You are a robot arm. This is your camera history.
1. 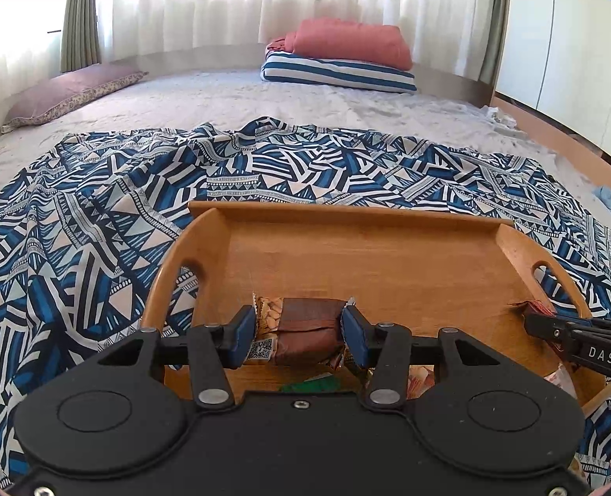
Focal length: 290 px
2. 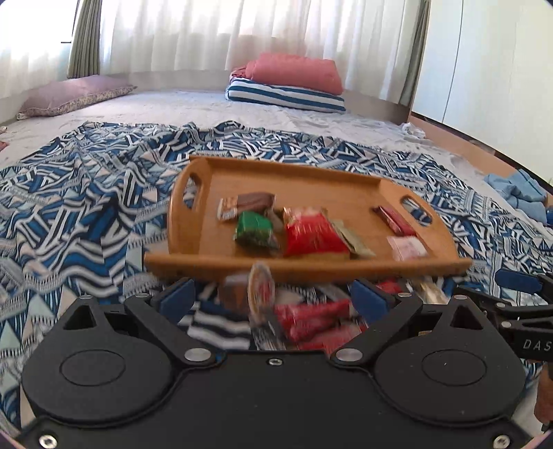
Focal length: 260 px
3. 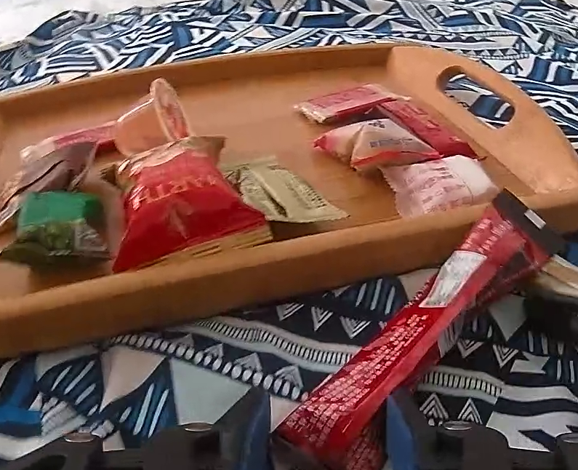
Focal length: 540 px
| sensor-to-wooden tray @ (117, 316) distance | 19.7 cm |
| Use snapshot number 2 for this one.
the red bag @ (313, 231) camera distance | 24.3 cm |
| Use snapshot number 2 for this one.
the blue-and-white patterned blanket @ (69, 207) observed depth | 26.4 cm |
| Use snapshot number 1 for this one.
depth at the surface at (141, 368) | 6.7 cm |
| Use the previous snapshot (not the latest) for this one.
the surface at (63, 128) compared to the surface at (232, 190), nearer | The surface at (232, 190) |
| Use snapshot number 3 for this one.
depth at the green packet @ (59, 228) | 21.4 cm |
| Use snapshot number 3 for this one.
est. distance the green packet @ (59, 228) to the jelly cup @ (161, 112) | 9.3 cm |
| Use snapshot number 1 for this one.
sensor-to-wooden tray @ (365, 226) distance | 28.2 cm |
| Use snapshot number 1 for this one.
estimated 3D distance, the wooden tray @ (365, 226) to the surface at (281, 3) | 142.5 cm |
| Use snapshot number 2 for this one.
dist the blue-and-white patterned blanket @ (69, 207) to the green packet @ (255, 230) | 25.9 cm |
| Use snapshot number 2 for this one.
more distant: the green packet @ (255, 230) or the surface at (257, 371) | The green packet @ (255, 230) |
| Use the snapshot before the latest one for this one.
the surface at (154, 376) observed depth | 4.8 cm |
